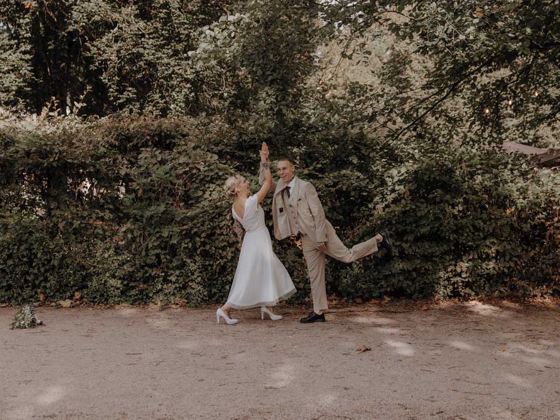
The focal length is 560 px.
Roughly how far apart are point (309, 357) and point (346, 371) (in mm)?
581

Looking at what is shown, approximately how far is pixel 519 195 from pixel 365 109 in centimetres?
364

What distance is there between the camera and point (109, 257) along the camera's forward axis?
348 inches

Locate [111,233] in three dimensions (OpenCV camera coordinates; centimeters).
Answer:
(-269, 37, 897)

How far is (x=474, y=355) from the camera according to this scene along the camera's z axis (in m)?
5.74

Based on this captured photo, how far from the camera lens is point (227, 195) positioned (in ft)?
26.3

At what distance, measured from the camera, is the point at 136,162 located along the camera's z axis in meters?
9.38

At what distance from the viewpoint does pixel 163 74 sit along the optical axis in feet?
63.4

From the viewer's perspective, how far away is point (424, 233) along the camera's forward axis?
857 centimetres

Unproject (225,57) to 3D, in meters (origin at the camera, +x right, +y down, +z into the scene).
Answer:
(-1.00, -2.82, 10.35)

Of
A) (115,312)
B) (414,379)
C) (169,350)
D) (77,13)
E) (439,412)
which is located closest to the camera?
(439,412)

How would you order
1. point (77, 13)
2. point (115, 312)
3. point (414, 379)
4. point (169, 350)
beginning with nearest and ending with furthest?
1. point (414, 379)
2. point (169, 350)
3. point (115, 312)
4. point (77, 13)

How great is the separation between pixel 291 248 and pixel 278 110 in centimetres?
286

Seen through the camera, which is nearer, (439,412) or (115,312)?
(439,412)

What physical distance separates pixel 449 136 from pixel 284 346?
25.3ft

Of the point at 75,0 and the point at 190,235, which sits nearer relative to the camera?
the point at 190,235

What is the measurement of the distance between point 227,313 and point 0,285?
392 cm

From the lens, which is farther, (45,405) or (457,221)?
(457,221)

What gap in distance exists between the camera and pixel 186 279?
8.75 meters

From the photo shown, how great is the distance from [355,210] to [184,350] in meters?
3.91

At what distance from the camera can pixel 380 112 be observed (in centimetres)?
1117

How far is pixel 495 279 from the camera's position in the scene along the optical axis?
28.4ft

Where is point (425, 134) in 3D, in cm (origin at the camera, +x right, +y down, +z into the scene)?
(301, -157, 1153)
